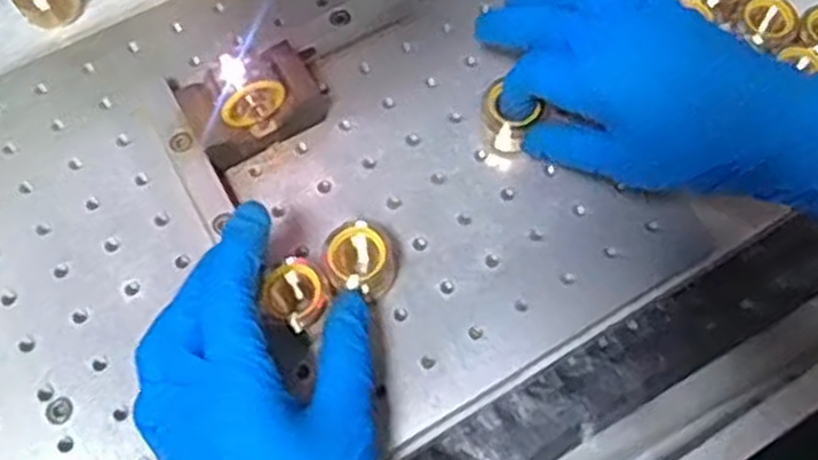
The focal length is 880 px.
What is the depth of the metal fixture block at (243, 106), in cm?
42.8
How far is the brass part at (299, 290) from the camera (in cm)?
38.5
